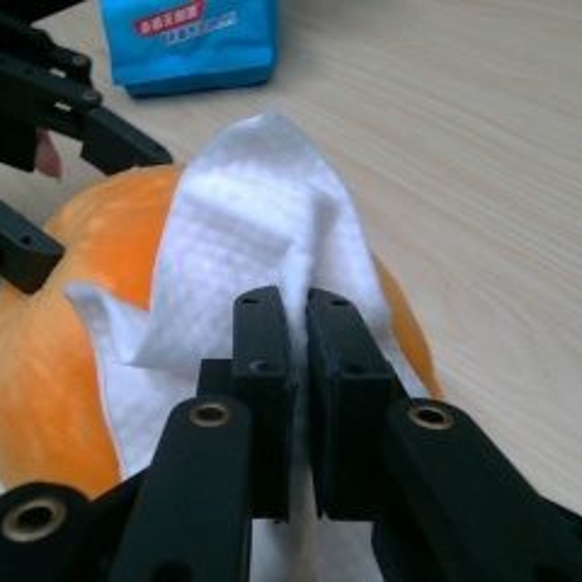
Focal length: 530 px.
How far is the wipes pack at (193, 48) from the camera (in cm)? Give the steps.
Real span ≈ 10.8 cm
Opposite edges: (110, 48), (275, 48)
Span in the image = 275 − 110 = 165 px
Depth = focal length × real span ÷ span in the image = 530 × 10.8 ÷ 165 = 34.7 cm
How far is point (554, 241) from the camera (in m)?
0.241
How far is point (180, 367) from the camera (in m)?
0.103
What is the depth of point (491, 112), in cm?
31.2
